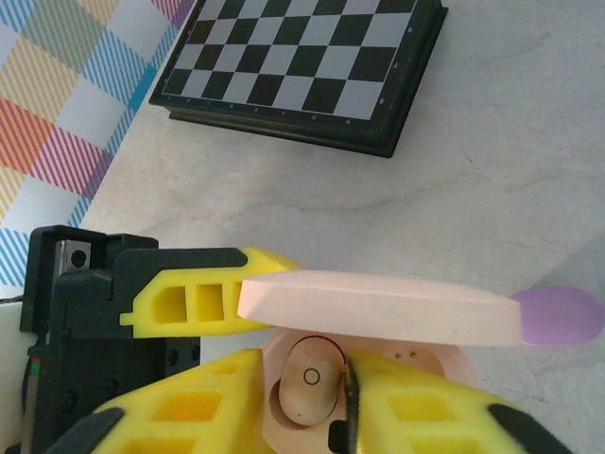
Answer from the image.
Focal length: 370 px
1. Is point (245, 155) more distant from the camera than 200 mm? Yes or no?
Yes
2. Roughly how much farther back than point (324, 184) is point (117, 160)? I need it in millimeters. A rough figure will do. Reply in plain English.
Around 189 mm deeper.
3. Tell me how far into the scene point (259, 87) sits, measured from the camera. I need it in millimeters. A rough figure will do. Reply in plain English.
Depth: 432 mm.
